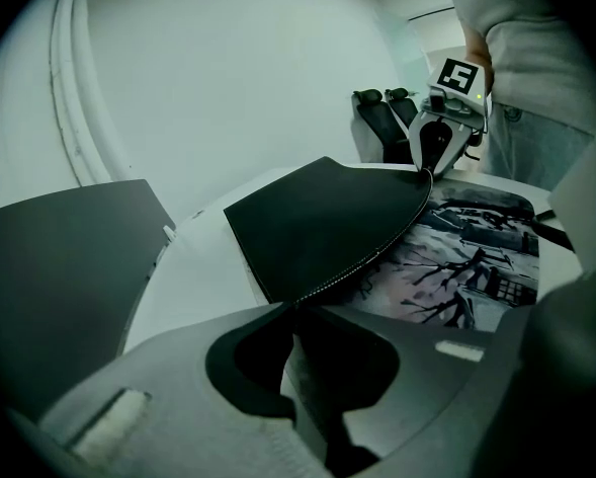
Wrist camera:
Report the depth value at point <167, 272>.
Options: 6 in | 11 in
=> 11 in
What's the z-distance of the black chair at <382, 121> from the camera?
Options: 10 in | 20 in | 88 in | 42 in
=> 42 in
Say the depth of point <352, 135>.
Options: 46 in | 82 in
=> 46 in
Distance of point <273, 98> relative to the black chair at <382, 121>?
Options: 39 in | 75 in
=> 39 in
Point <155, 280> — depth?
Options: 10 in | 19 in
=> 10 in
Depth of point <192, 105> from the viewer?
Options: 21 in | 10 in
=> 21 in
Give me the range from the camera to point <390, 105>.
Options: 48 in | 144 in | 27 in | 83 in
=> 48 in
